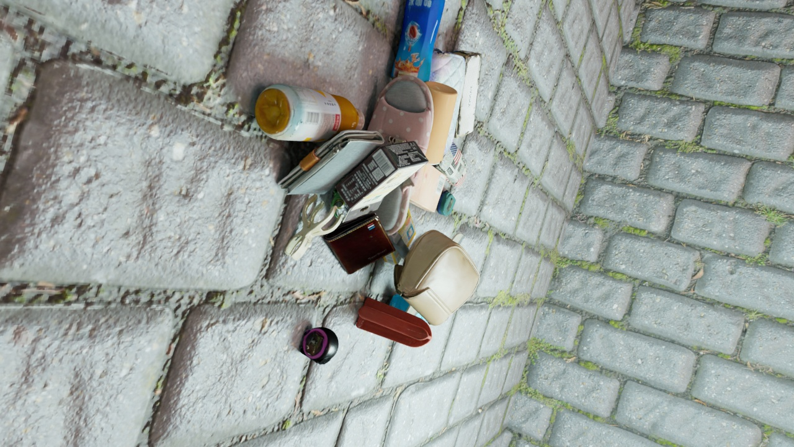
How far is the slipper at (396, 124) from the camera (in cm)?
93.6
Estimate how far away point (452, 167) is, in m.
1.22
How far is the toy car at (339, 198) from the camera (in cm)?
90.9
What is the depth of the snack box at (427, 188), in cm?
116.7
